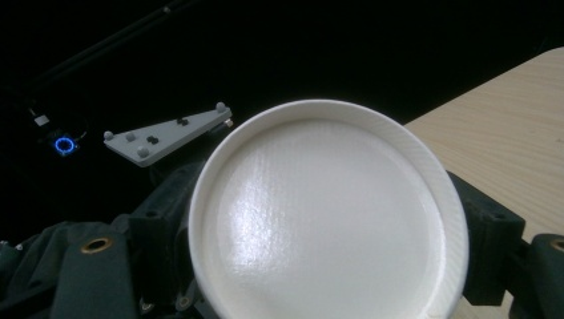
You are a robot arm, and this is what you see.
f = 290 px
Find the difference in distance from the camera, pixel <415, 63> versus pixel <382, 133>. About 81.0 centimetres.
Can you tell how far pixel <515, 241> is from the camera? About 6.7 centimetres.
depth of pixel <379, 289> About 7.3 centimetres.
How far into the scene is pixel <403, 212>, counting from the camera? About 7.9 centimetres.
